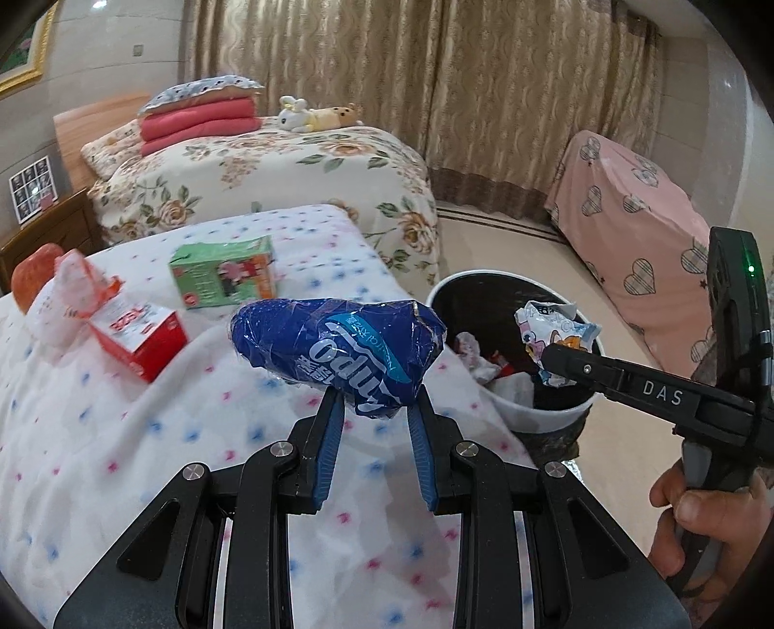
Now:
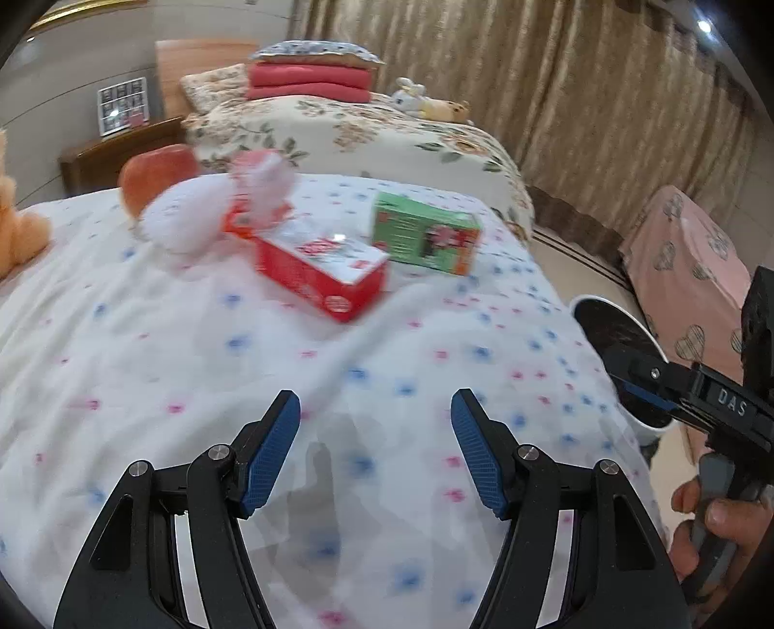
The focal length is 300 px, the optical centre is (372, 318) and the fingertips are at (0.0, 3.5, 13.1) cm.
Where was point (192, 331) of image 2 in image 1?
[62, 409]
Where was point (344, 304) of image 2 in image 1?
[138, 367]
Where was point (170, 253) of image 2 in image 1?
[51, 345]
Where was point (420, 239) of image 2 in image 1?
[218, 280]
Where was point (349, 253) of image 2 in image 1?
[146, 318]
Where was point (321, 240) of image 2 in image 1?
[132, 311]
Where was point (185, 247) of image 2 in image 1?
[56, 339]
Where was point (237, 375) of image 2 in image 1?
[83, 439]
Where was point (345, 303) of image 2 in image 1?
[138, 367]
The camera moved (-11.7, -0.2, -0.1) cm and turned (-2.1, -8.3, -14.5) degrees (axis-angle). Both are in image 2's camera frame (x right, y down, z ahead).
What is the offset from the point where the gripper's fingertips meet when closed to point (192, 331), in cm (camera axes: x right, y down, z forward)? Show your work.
In image 1: (62, 409)
Lens distortion: too large to triangulate
Estimated depth ≈ 15.9 cm
Right of the camera ≈ -11.0 cm
Down from the camera ≈ 0.8 cm
Offset = (right, down, depth) - fingertips = (-11.0, 0.8, 15.9) - (0.0, 3.5, 13.1) = (-11.0, -2.7, 2.8) cm
Between the fingers? no
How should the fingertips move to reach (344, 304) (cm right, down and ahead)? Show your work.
In image 1: (138, 367)
Lens distortion: too large to triangulate
Estimated depth ≈ 17.4 cm
Right of the camera = (x - centre x) · depth / focal length = (344 - 372) · 17.4 / 300 = -1.6 cm
Down from the camera = (y - centre y) · depth / focal length = (304 - 318) · 17.4 / 300 = -0.8 cm
Offset = (right, down, depth) - fingertips = (-1.6, -0.8, 17.4) - (0.0, 3.5, 13.1) = (-1.6, -4.3, 4.3) cm
Between the fingers? no
